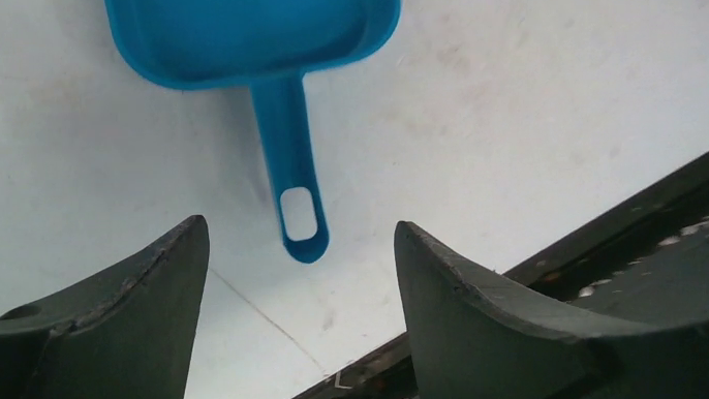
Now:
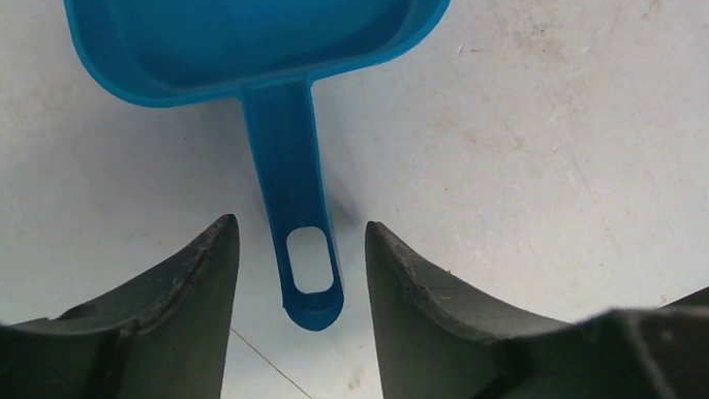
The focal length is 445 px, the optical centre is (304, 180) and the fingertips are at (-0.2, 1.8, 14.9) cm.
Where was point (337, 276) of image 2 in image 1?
[322, 226]
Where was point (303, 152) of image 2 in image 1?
[295, 128]
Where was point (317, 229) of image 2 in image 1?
[304, 189]
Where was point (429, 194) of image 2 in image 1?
[382, 167]
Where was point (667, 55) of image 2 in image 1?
[533, 72]
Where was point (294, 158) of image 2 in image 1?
[288, 132]
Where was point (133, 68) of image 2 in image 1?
[152, 65]
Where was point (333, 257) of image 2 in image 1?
[318, 211]
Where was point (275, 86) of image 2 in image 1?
[275, 78]
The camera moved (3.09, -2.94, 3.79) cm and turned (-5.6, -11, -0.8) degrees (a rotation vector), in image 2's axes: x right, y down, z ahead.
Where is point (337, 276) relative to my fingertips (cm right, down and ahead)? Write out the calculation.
Match in image 1: (322, 226)
Lens distortion: small
With the camera's turn undone = (322, 226) rotated by (5.6, 11, 0.8) degrees = (409, 184)
Disparity in y = 184 - 276 = -92 px
Pixels from centre = 184 - 180 = 4 px
Depth = (focal length × move down - pixels from centre × move ahead) / disparity = (445 × (-2.94) - 4 × 3.79) / (-92) = (-1308.3 - 15.16) / (-92) = -1323.46 / (-92) = 14.4 cm
Right of the camera = (x - centre x) × depth / focal length = (337 - 304) × 14.4 / 445 = 1.1 cm
Down from the camera = (y - centre y) × depth / focal length = (276 - 180) × 14.4 / 445 = 3.1 cm
From the fingertips = (right, down, depth) - fingertips = (1.1, 3.1, 14.4) - (-0.2, 1.8, 14.9) = (1.3, 1.3, -0.5) cm
Is that point where the fingertips would close? yes
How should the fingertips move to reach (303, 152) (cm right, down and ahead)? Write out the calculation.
Match in image 1: (295, 128)
Lens distortion: small
With the camera's turn undone = (295, 128) rotated by (5.6, 11, 0.8) degrees = (383, 82)
Disparity in x = 383 - 303 = 80 px
Pixels from centre = 383 - 304 = 79 px
Depth = (focal length × move right - pixels from centre × move ahead) / disparity = (445 × 3.09 - 79 × 3.79) / 80 = (1375.05 - 299.41) / 80 = 1075.64 / 80 = 13.4 cm
Right of the camera = (x - centre x) × depth / focal length = (303 - 304) × 13.4 / 445 = 0.0 cm
Down from the camera = (y - centre y) × depth / focal length = (152 - 180) × 13.4 / 445 = -0.8 cm
From the fingertips = (right, down, depth) - fingertips = (0.0, -0.8, 13.4) - (-0.2, 1.8, 14.9) = (0.2, -2.6, -1.5) cm
Is that point where the fingertips would close? no
